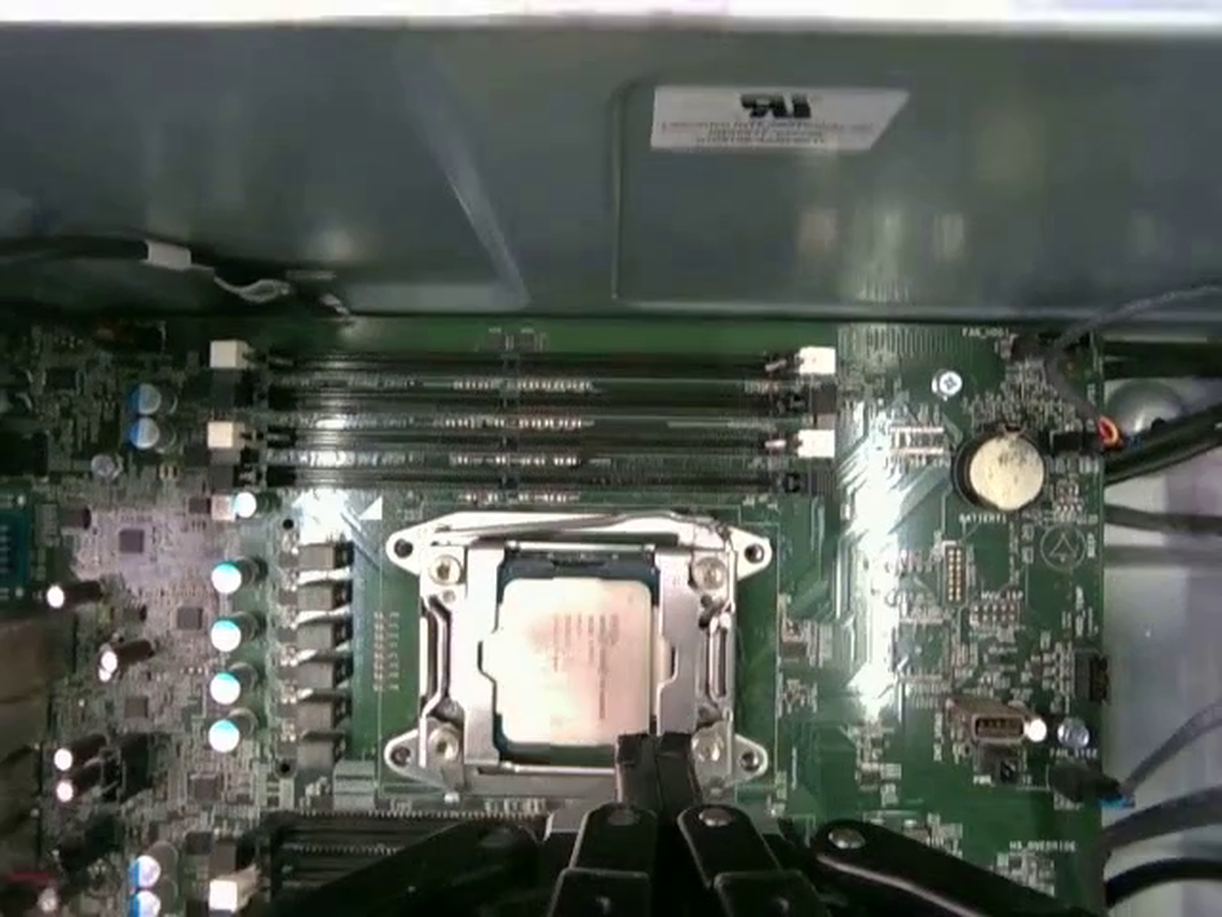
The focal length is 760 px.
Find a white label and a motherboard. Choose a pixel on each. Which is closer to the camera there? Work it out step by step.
White label: pixel (694, 115), depth ≈ 9.5 cm
Motherboard: pixel (358, 581), depth ≈ 20.6 cm
Depths: 9.5 < 20.6
Answer: white label
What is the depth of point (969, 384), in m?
0.21
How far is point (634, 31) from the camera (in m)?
0.07
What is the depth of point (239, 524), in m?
0.21
